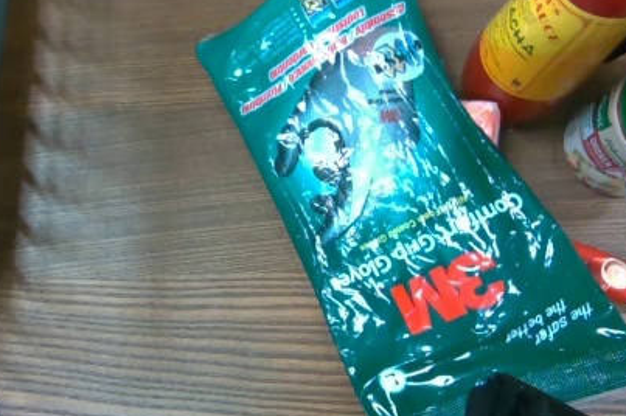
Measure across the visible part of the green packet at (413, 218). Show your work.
Actual size ≈ 12.6 cm
Endpoints: (312, 283), (503, 161)
Size in pixels = √((503 − 312)² + (283 − 161)²) = 227 px
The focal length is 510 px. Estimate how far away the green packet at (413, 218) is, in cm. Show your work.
Depth = focal length × actual size / size in pixels = 510 × 12.6 / 227 = 28.3 cm
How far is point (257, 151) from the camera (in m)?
0.328
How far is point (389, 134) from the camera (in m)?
0.291
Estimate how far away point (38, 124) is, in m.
0.370
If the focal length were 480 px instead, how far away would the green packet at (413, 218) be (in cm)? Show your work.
Depth = focal length × actual size / size in pixels = 480 × 12.6 / 227 = 26.6 cm
